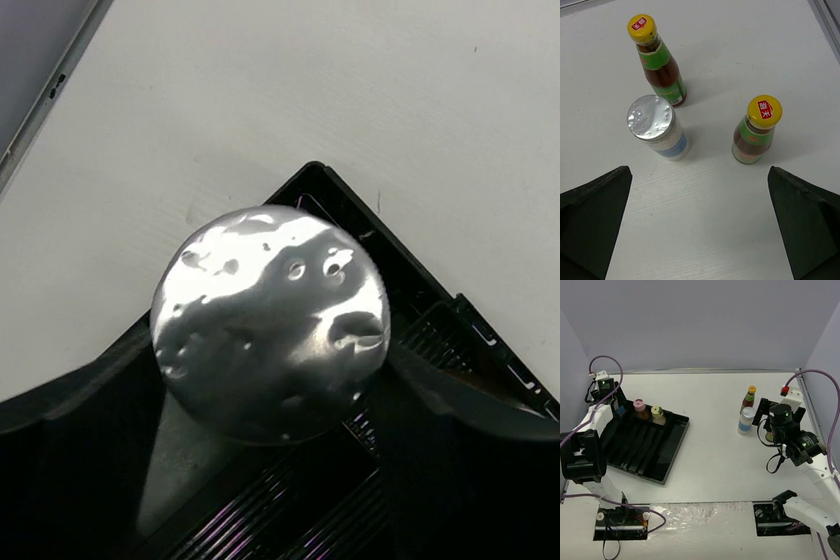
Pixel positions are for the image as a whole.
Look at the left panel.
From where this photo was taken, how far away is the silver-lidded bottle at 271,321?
Looks like 10.1 cm.
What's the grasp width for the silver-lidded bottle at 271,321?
Close to 5.4 cm.
